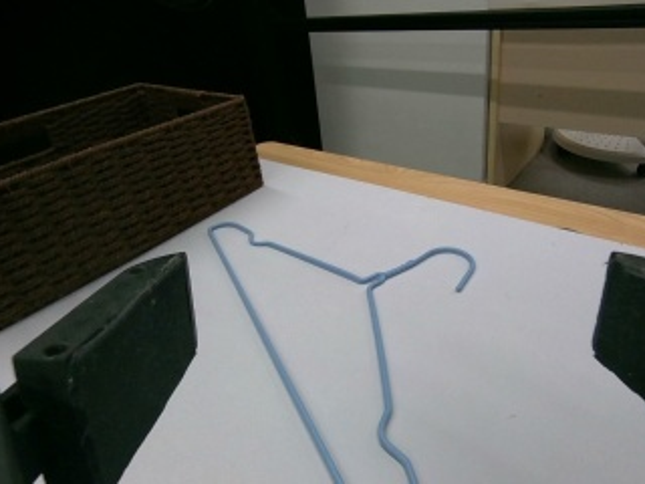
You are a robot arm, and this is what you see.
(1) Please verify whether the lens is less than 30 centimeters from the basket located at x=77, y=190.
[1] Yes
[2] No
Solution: 2
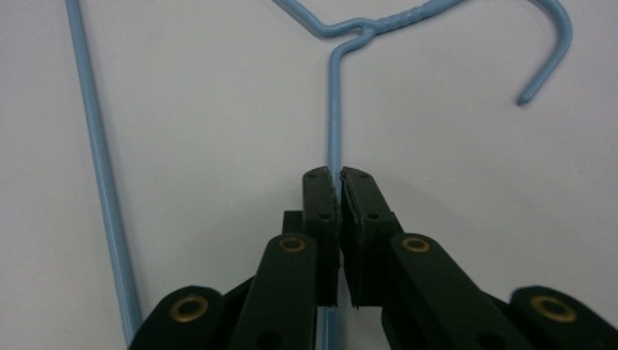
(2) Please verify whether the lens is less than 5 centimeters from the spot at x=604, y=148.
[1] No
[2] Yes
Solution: 1
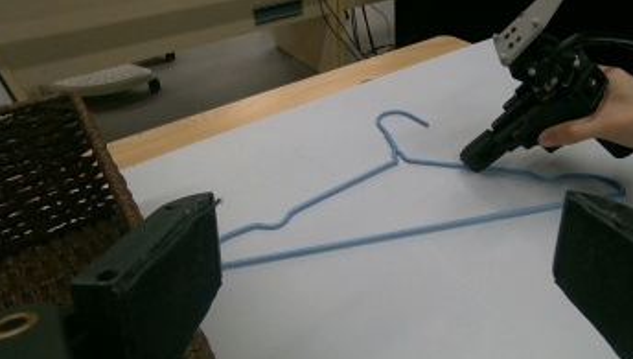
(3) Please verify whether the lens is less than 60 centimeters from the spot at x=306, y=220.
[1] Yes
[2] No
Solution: 1
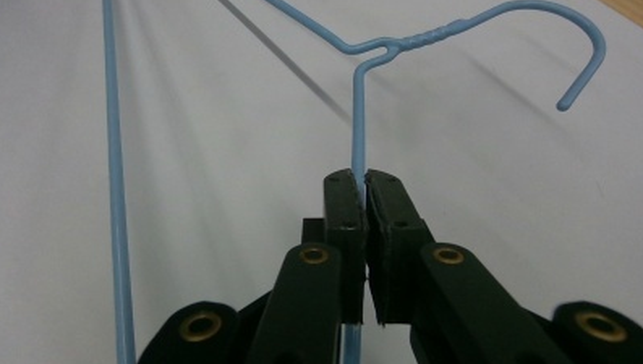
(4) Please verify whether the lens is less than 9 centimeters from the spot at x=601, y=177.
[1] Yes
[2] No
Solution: 2
